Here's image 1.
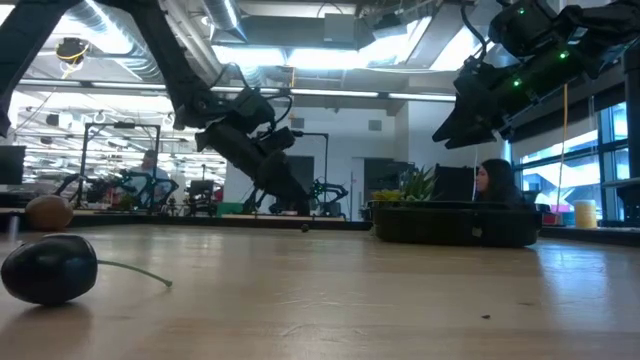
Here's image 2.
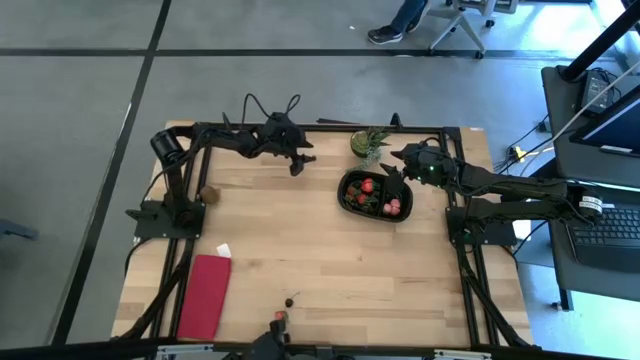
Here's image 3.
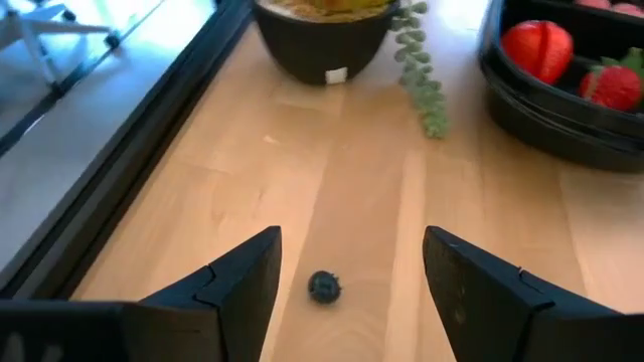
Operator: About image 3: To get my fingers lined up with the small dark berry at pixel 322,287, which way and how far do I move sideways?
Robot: 11 mm left.
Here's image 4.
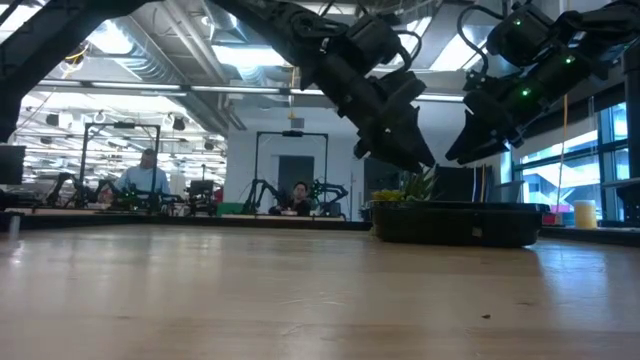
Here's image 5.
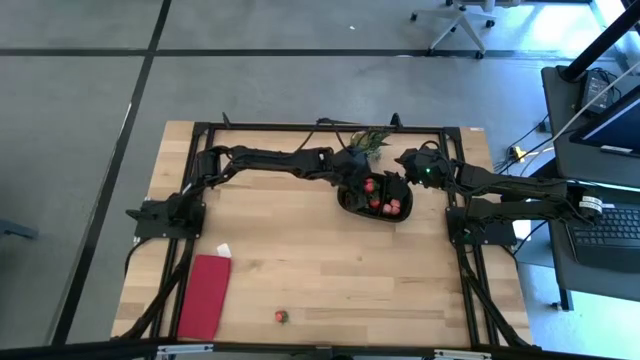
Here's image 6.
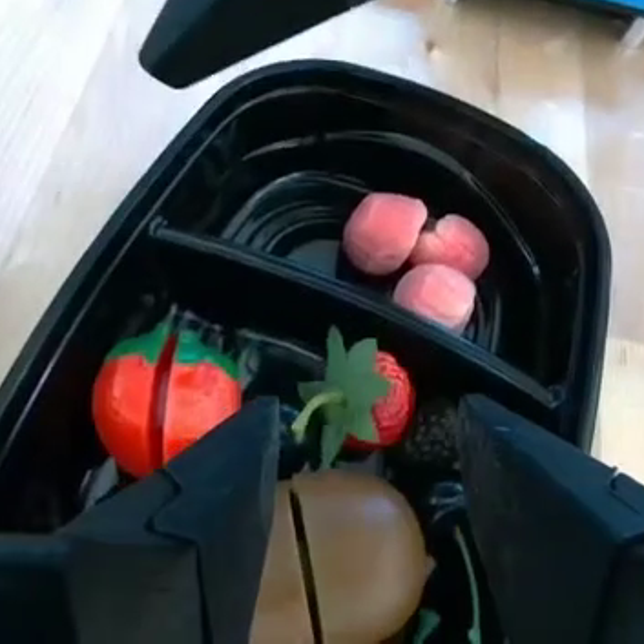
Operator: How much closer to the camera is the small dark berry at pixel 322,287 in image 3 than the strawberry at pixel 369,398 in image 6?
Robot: 32 mm.
